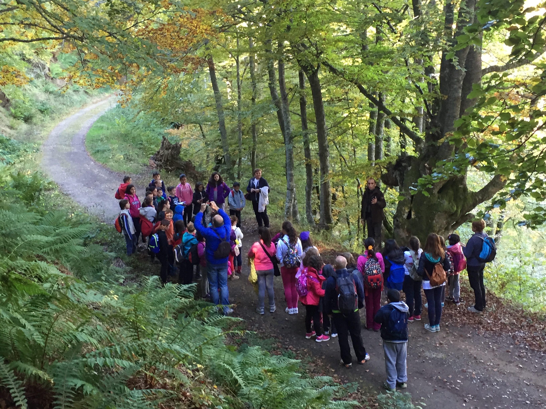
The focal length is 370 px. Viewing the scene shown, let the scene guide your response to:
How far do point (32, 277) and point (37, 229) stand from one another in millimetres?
2903

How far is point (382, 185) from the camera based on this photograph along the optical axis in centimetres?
1988

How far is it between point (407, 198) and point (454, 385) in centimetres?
551

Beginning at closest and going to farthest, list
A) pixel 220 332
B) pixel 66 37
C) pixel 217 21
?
pixel 220 332 < pixel 66 37 < pixel 217 21

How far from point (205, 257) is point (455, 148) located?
636 cm

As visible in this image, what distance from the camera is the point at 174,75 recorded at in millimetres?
12734

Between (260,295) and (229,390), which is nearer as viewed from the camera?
(229,390)

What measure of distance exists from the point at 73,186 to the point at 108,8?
8.34 m

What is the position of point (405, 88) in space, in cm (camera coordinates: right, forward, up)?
(343, 948, 301)

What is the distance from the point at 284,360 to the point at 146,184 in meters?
14.7

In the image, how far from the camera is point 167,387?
3.35m

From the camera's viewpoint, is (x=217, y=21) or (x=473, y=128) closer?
(x=473, y=128)

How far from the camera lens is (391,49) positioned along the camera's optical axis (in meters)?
9.08

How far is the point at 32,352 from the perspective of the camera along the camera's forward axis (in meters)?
2.94

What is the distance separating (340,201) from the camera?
2100 centimetres

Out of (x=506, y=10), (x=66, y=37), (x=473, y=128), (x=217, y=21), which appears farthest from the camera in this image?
(x=217, y=21)

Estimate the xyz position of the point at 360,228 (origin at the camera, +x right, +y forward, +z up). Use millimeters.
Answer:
(5124, 21516, -1405)

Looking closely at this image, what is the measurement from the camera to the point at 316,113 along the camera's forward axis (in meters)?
12.5

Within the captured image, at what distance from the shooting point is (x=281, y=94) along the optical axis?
12750 mm

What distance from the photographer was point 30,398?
2.79 meters

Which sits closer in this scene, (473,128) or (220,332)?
(473,128)

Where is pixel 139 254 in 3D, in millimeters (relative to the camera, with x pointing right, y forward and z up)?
(-3597, 9914, -1337)

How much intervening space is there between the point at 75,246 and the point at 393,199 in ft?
42.1
